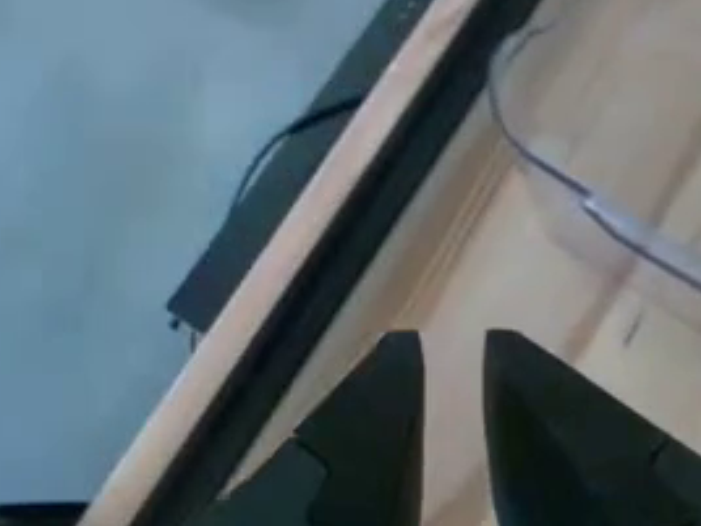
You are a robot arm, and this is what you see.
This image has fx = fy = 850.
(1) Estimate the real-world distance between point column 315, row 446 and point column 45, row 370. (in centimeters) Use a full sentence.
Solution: The 3D distance between point column 315, row 446 and point column 45, row 370 comes to 137.1cm.
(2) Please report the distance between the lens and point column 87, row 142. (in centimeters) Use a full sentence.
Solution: The distance between the lens and point column 87, row 142 is 143.9cm.
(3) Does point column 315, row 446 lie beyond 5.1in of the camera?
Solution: No.
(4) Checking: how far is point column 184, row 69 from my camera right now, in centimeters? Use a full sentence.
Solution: The camera sees point column 184, row 69 at a depth of 143.3cm.
